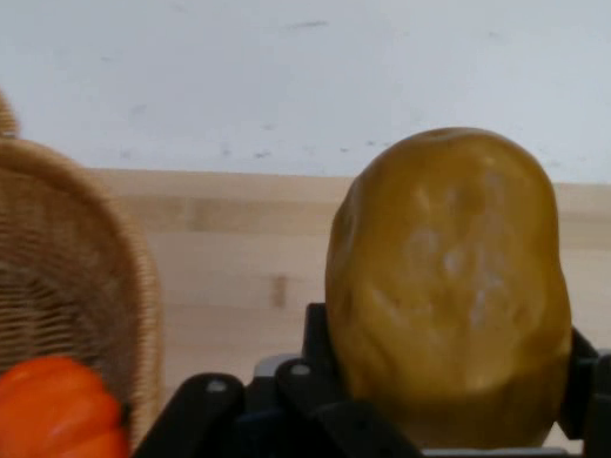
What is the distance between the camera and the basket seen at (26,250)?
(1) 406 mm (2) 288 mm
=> 1
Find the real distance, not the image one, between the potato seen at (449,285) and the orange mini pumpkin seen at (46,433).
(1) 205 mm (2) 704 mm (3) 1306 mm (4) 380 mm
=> 1
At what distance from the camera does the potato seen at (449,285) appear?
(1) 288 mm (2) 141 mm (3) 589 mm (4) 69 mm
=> 2
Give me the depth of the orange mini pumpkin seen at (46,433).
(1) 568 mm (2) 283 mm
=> 2
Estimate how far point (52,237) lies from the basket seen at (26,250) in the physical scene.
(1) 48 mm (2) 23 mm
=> 2
